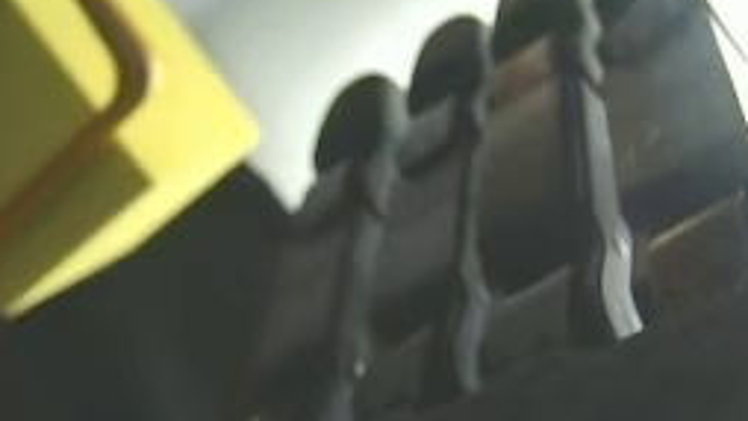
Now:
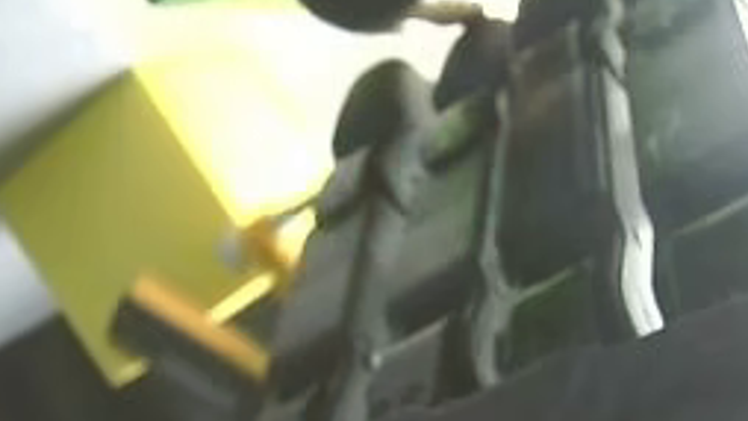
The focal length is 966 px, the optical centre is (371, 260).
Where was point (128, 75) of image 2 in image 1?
out of view
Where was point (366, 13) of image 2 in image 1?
out of view
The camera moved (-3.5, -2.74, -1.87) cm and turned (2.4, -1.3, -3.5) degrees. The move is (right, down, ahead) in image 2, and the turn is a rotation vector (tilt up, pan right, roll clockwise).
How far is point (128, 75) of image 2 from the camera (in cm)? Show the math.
In image 1: out of view, so can't triangulate
Estimated depth: about 43.1 cm
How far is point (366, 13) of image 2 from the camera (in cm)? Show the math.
In image 1: out of view, so can't triangulate
Estimated depth: about 15.7 cm
